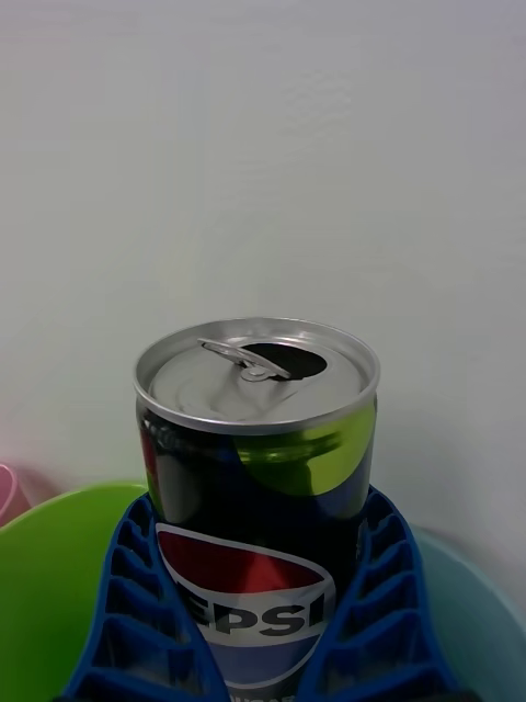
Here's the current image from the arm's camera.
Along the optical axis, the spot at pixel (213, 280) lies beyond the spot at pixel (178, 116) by 3.0 centimetres.
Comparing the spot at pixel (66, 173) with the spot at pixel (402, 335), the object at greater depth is the spot at pixel (66, 173).
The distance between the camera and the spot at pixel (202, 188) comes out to 18.2 centimetres.
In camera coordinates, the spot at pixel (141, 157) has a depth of 18.7 centimetres.
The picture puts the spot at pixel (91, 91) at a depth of 18.3 centimetres.
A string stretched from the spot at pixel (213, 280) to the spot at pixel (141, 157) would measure 6.1 centimetres.
